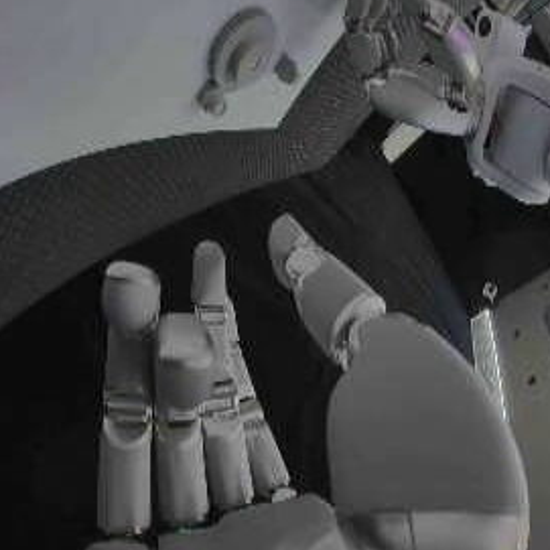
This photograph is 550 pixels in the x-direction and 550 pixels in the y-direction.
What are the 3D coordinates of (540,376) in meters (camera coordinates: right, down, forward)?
(1.726, 0.442, 1.180)

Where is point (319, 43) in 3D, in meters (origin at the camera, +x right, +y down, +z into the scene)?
(0.044, -0.209, 0.270)

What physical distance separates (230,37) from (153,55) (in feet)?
0.179

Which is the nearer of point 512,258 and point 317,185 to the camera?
point 317,185

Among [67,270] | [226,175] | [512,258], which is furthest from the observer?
[512,258]

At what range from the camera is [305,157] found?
580mm

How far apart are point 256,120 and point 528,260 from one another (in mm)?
2632

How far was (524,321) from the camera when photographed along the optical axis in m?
1.588

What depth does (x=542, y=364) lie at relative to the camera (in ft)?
3.982

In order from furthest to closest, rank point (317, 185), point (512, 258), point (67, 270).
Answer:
point (512, 258) → point (317, 185) → point (67, 270)

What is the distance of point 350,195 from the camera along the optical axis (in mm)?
1533

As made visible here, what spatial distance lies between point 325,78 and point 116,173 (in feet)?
0.963

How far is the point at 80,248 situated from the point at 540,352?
90.99 inches

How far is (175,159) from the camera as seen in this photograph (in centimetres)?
26.3

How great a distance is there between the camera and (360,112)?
59.4 centimetres

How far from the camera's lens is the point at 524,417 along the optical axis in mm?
1119

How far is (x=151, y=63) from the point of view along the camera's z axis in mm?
154

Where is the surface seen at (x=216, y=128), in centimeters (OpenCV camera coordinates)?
(-6.0, -12.1, 26.8)

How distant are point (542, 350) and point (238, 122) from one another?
218.2 cm

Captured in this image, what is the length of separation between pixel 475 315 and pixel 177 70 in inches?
111.02

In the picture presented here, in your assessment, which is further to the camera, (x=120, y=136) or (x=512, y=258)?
(x=512, y=258)

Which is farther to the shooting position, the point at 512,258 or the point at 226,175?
the point at 512,258

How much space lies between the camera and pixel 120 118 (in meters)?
0.167
